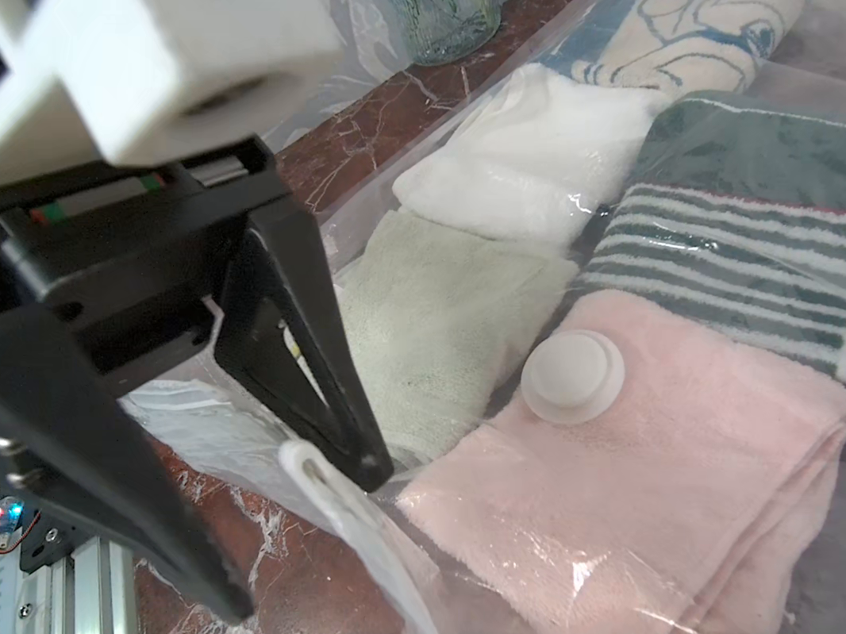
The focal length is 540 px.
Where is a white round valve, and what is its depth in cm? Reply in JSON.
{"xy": [572, 377], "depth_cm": 27.3}
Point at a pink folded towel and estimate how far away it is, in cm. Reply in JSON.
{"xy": [645, 494], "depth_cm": 23.1}
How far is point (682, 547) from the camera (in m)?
0.210
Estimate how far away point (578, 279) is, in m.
0.345
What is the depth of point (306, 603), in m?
0.325
